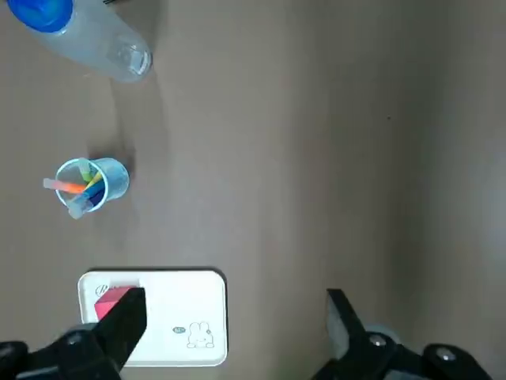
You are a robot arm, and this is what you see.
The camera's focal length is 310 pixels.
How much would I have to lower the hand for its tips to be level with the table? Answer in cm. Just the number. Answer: 45.6
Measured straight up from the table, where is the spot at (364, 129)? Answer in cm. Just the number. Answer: 0.0
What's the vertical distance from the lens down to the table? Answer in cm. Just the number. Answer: 60.2
